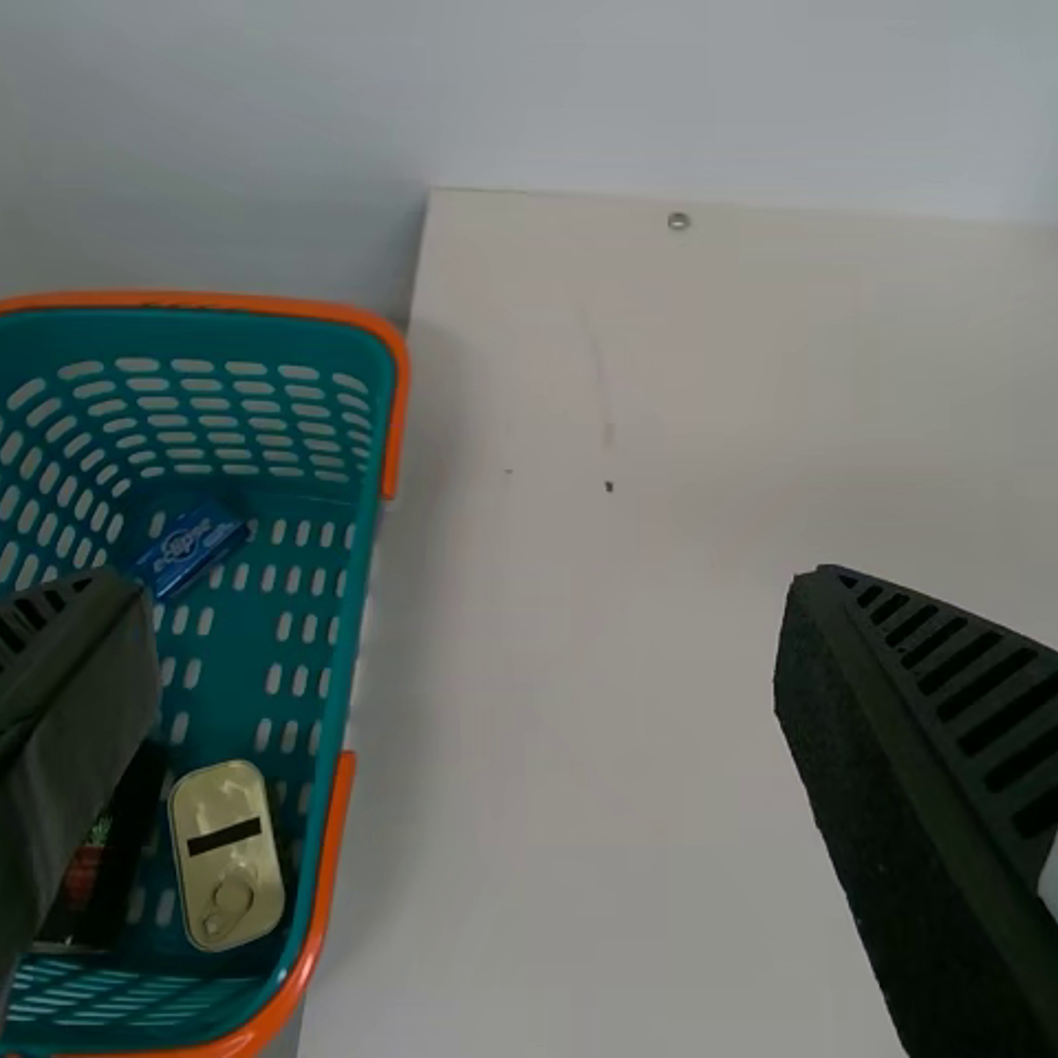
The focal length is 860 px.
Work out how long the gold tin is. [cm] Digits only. 9.9
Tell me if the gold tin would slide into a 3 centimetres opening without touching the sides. No.
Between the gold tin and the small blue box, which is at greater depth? small blue box
